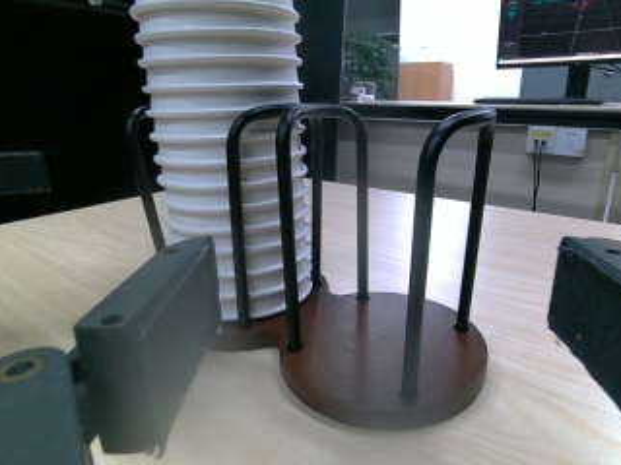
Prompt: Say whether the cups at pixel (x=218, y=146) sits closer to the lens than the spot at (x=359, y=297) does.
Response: Yes.

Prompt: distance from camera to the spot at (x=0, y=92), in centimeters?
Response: Looks like 106.6 cm.

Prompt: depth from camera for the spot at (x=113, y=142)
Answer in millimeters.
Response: The depth is 1251 mm.

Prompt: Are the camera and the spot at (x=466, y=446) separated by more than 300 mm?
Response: No.

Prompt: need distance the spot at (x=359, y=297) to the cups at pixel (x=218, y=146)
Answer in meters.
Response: My estimate is 0.123 m.

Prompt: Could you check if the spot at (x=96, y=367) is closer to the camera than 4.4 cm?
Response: No.

